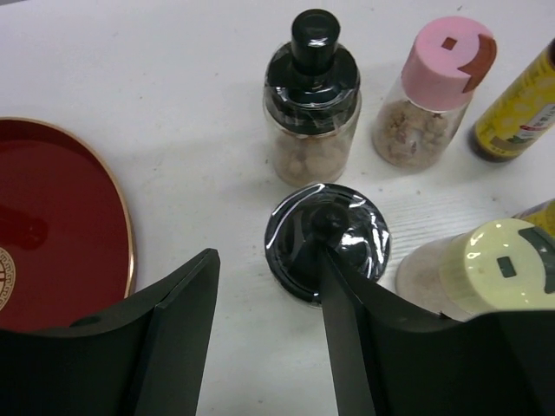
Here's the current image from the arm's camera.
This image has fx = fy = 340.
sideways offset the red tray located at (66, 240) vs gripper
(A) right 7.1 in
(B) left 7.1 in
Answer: B
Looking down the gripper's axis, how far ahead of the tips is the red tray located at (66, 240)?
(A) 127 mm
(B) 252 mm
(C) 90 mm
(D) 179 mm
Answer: C
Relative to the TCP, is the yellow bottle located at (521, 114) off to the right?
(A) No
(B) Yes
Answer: B
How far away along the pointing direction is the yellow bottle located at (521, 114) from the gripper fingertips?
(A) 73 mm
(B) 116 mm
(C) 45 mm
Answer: B
